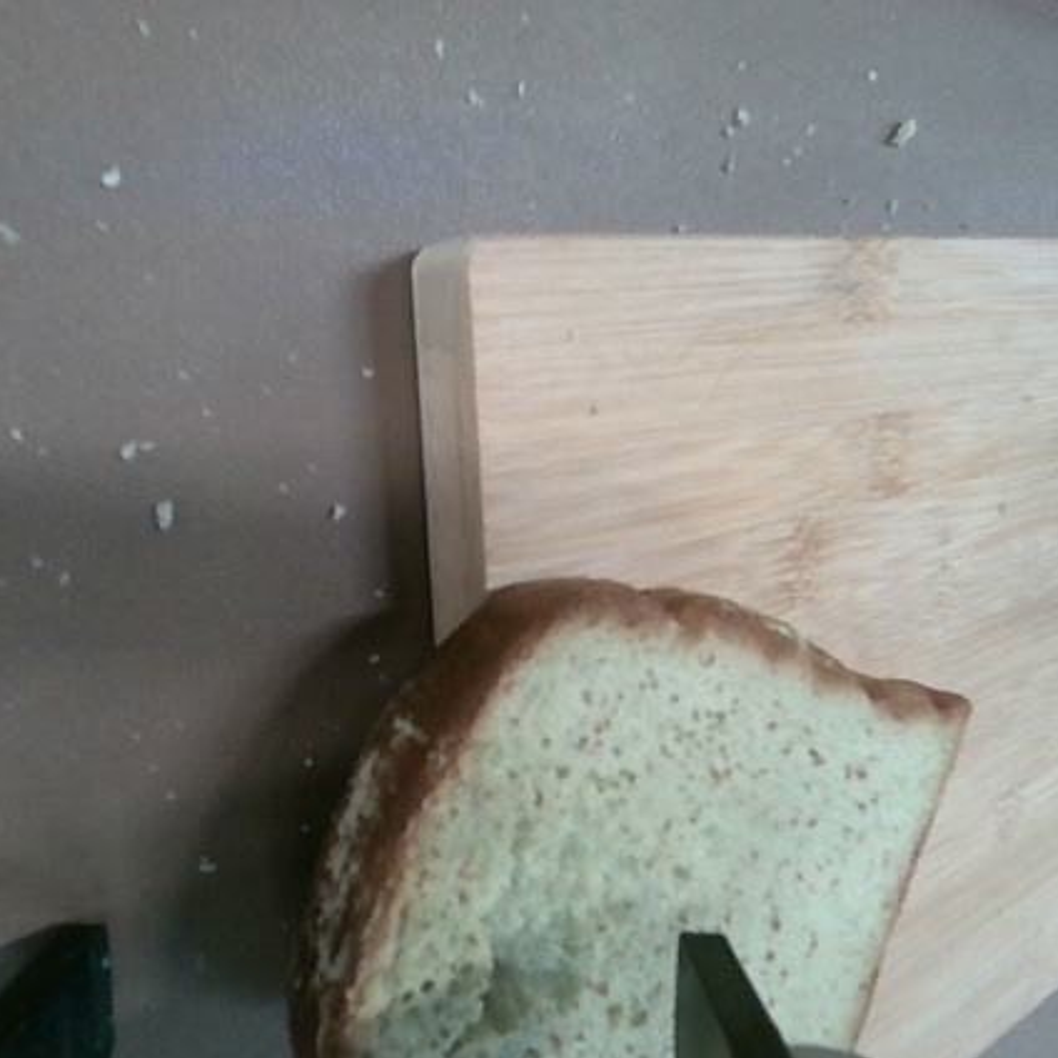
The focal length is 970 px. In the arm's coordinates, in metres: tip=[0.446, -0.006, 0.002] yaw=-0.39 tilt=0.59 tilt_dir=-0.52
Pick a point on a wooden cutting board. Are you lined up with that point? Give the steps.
Wooden cutting board: pixel (784, 402)
Spot straight below the gripper: (401, 955)
Offset right in the image: about 0.084 m
Offset up in the image: about 0.092 m
Image right, in the arm's axes = (cos(yaw), sin(yaw)) = (cos(-0.39), sin(-0.39)) = (0.925, -0.380)
Image up, in the arm's axes = (-sin(yaw), cos(yaw)) = (0.380, 0.925)
Move = offset right * image right + offset up * image up = 0.084 * (0.925, -0.380) + 0.092 * (0.380, 0.925) = (0.113, 0.053) m
Goal = tip + move = (0.446, -0.006) + (0.113, 0.053) = (0.559, 0.047) m
Distance to move = sqrt(0.113^2 + 0.053^2) = 0.125 m
Lined up (within 0.02 m)? 0.125 >= 0.02, so no
